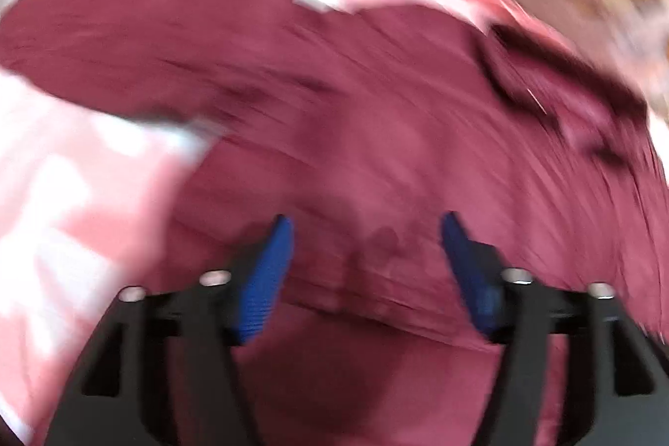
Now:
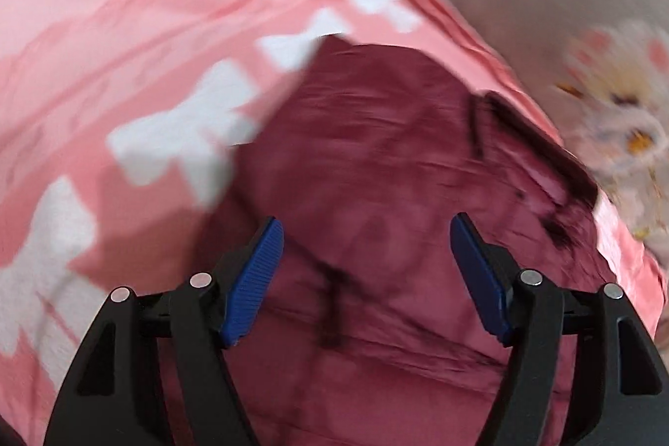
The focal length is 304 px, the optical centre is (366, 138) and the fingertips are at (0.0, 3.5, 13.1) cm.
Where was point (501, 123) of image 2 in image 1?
[515, 49]
